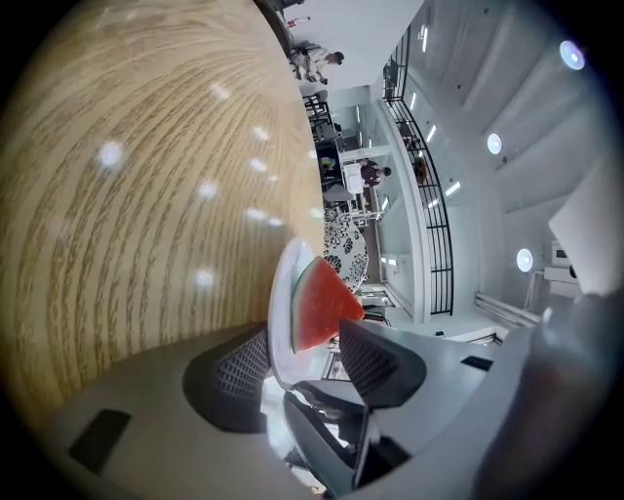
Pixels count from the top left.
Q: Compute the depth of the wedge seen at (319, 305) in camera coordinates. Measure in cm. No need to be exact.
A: Somewhere near 13cm.
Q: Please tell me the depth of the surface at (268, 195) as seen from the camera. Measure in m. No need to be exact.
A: 0.12m or so.
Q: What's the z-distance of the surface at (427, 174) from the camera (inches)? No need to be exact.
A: Its depth is about 135in.
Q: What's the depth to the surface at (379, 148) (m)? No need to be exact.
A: The camera is 3.61m from the surface at (379, 148).
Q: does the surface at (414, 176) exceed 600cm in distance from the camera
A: Nope
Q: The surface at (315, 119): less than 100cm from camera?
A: Nope
